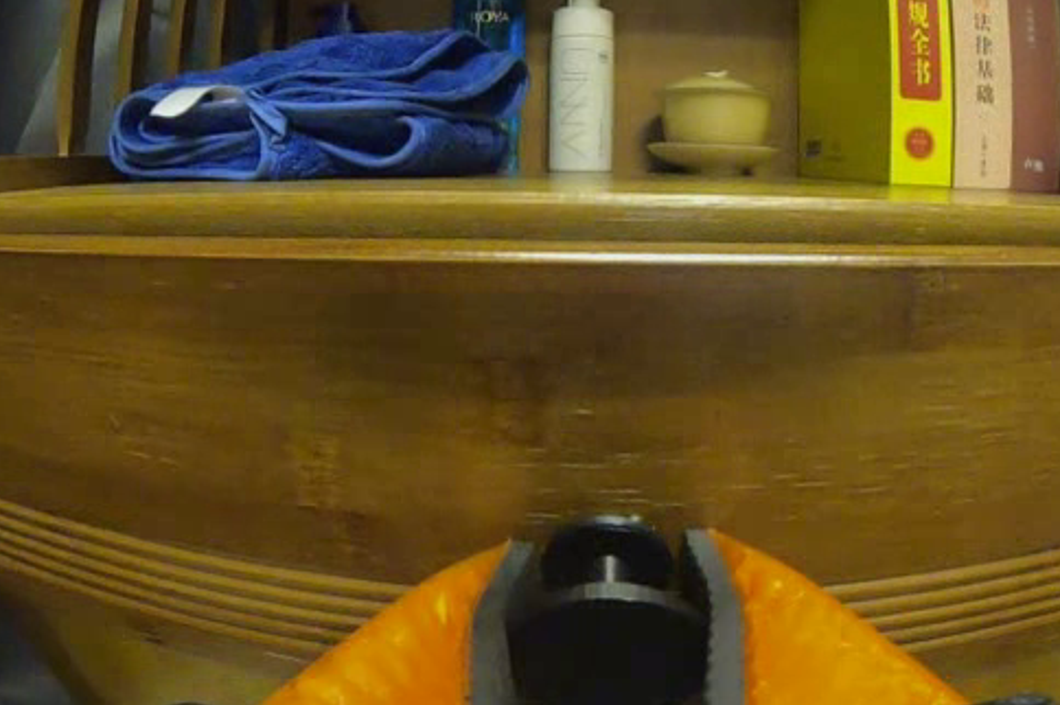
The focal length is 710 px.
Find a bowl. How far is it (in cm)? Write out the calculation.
Position in the image: (717, 112)
Edge pixels: (662, 107), (769, 107)
Span in the image = 769 - 662 = 107 px
Physical span ≈ 8.3 cm
Depth = focal length × physical span / span in the image = 710 × 8.3 / 107 = 55.1 cm
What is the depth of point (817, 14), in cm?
53.0
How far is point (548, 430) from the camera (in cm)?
15.9
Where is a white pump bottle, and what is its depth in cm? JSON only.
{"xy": [581, 47], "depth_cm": 55.3}
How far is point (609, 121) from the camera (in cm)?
57.4
